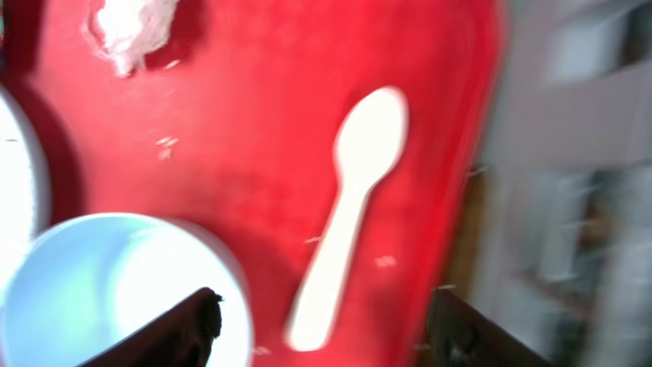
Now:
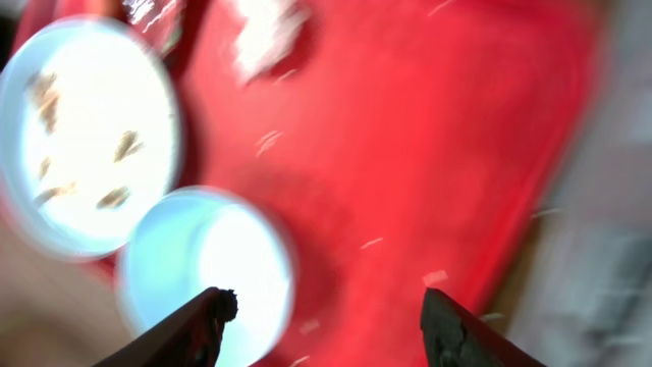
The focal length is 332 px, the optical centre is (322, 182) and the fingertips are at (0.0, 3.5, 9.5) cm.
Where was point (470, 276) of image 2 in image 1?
[420, 253]
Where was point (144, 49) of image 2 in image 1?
out of view
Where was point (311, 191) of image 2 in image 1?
[234, 191]
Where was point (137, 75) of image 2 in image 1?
out of view
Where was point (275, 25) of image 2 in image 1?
[142, 3]
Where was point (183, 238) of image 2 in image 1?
[88, 279]
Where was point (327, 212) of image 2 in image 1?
[259, 212]
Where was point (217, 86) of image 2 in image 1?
[80, 88]
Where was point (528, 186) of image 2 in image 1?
[461, 146]
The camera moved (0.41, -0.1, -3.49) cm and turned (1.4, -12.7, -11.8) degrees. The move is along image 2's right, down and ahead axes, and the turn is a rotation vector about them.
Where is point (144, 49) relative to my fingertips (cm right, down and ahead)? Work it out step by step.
In image 1: out of view, so can't triangulate
Estimated depth ≈ 25.0 cm
Right of the camera ≈ -13.6 cm
Down from the camera ≈ -10.1 cm
Offset = (right, down, depth) − fingertips = (-13.6, -10.1, 25.0) − (0.0, 3.5, 9.5) = (-13.6, -13.6, 15.5) cm
Between the fingers? no
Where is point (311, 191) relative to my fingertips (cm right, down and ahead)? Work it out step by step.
In image 1: (234, 191)
Lens distortion: small
With the camera's turn undone = (234, 191) rotated by (-1.4, 12.7, 11.8) degrees = (308, 188)
Shift in x = 308 − 311 = -3 px, too small to triangulate
Estimated depth ≈ 23.5 cm
Right of the camera = (x − centre x) × depth ÷ focal length = (311 − 322) × 23.5 ÷ 332 = -0.8 cm
Down from the camera = (y − centre y) × depth ÷ focal length = (191 − 182) × 23.5 ÷ 332 = 0.6 cm
Offset = (right, down, depth) − fingertips = (-0.8, 0.6, 23.5) − (0.0, 3.5, 9.5) = (-0.8, -2.9, 14.0) cm
Between the fingers? no
